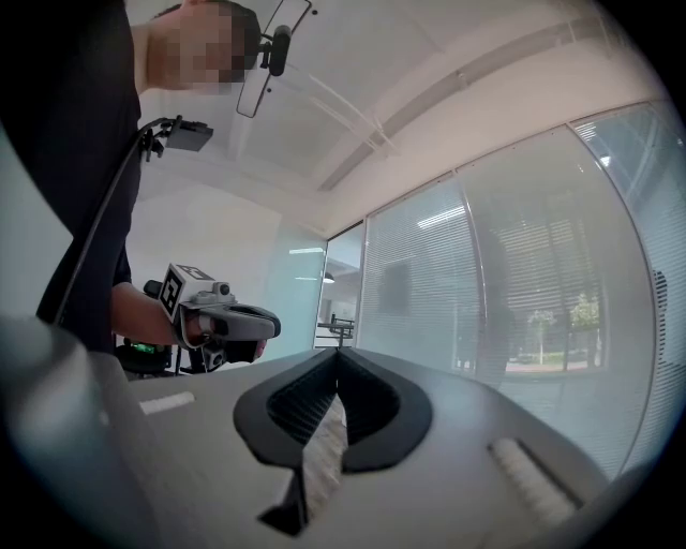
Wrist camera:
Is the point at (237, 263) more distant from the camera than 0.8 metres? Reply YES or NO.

YES

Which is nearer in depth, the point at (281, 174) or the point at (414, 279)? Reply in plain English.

The point at (414, 279) is closer.

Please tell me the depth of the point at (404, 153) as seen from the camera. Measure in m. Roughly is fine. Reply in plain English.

It's about 1.5 metres away.

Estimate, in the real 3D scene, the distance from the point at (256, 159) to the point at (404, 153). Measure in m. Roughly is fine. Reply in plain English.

roughly 2.0 metres

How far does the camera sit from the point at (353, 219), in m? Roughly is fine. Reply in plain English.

Its depth is about 1.9 metres.

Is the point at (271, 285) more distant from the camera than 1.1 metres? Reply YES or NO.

YES

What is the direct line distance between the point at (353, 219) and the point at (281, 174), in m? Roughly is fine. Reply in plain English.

Best guess: 1.4 metres.

